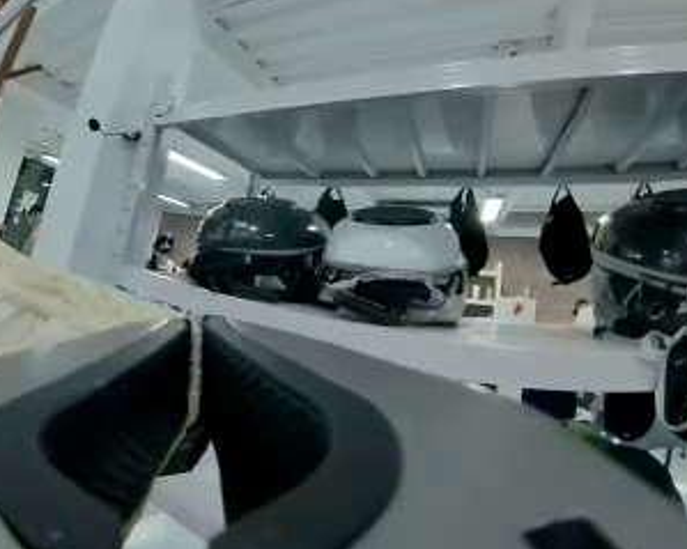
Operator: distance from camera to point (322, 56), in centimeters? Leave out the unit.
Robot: 202.4
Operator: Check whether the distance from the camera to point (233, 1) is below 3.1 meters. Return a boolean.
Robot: true
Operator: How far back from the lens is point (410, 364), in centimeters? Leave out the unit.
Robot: 55.3
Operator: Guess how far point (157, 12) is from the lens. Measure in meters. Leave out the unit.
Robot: 0.731
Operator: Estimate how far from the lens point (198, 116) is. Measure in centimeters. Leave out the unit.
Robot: 70.8
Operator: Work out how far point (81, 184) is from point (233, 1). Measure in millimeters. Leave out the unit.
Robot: 1499
